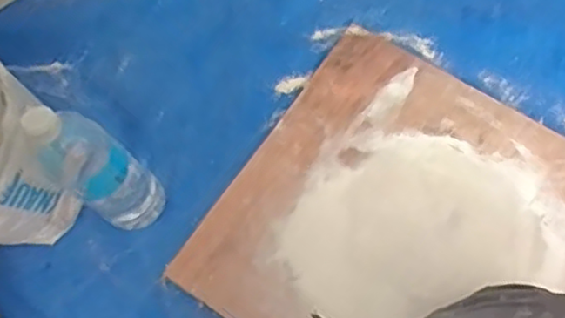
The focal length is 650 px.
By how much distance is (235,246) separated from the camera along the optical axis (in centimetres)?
84.5

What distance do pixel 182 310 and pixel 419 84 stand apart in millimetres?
426

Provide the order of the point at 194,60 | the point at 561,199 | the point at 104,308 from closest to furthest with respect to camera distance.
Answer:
the point at 561,199 < the point at 104,308 < the point at 194,60

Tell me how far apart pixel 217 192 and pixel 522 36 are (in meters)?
0.469

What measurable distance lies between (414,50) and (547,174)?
0.832ft

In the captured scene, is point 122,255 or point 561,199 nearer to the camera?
point 561,199

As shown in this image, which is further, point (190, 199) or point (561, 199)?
point (190, 199)

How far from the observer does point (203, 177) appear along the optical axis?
2.939 ft

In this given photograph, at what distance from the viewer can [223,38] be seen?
3.144 feet

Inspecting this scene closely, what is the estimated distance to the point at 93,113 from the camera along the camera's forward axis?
0.957 metres

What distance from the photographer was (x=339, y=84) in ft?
2.921

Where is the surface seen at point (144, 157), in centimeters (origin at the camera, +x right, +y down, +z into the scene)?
(-18.1, -0.2, 91.5)

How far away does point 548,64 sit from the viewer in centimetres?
85.3

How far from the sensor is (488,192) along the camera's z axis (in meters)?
0.810

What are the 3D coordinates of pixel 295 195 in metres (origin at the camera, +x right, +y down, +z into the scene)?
(0.018, 0.047, 0.848)

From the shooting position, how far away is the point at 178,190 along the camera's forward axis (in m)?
0.896

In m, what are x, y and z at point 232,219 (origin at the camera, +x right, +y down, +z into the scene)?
(-0.062, 0.078, 0.858)

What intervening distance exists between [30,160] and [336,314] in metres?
0.406

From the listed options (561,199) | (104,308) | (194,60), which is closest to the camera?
(561,199)

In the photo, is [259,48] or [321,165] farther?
[259,48]

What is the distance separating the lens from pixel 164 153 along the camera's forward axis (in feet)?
2.990

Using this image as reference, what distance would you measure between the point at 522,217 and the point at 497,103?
0.157 meters

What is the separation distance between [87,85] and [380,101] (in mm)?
416
